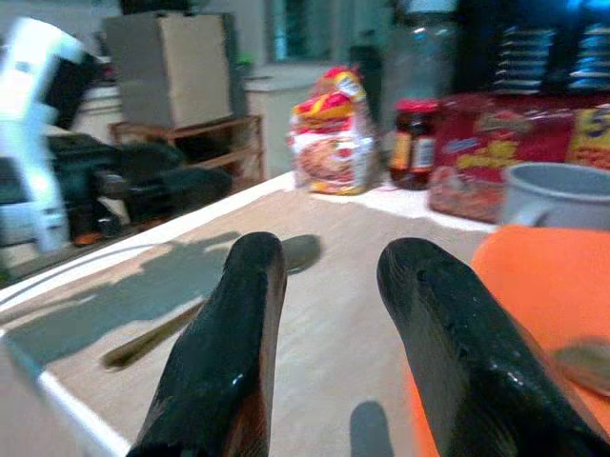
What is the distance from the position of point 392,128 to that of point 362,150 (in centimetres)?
7.0

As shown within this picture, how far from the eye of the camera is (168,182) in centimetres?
22.6

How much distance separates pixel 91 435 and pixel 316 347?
0.122m

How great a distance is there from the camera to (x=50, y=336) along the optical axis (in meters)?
0.245

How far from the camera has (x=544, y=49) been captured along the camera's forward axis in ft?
1.528

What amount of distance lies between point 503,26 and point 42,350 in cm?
57.3

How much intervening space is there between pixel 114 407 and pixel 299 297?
0.428 ft

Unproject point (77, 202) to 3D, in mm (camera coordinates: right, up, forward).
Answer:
(-121, 12, 203)

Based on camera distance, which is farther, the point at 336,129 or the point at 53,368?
the point at 336,129

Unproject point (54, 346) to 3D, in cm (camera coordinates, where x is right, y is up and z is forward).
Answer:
(-15.5, -7.5, 23.7)

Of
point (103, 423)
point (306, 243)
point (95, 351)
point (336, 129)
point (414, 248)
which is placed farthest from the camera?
point (336, 129)

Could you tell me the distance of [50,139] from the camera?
199 mm

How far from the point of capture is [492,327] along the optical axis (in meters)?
0.061

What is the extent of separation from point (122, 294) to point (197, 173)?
0.382 ft

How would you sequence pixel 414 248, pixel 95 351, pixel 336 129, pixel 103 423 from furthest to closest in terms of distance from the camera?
pixel 336 129 → pixel 95 351 → pixel 103 423 → pixel 414 248

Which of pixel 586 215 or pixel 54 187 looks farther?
pixel 586 215

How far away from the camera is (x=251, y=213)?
0.425m

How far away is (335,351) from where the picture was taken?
228 mm

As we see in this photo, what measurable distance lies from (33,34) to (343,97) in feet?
1.058

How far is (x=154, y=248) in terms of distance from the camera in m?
0.357

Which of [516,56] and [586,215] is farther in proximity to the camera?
[516,56]

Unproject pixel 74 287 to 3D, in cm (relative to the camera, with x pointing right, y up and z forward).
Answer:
(-17.9, -4.8, 29.8)

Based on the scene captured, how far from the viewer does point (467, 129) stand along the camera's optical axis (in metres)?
0.375
